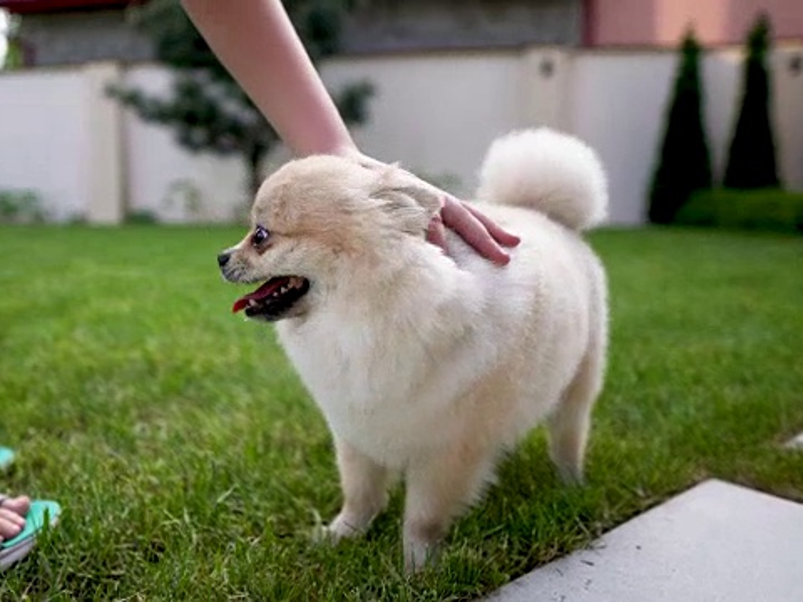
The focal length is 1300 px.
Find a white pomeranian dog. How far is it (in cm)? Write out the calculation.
Pixel: (432, 320)
Opposite edges: (419, 179), (432, 554)
Span in the image = √((432 - 419)² + (554 - 179)²) = 375 px
Actual span ≈ 34.9 cm
Depth = focal length × actual span / span in the image = 1300 × 34.9 / 375 = 121.0 cm
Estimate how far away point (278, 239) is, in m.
1.205
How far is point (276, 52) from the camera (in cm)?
126.2
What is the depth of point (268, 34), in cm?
126.1
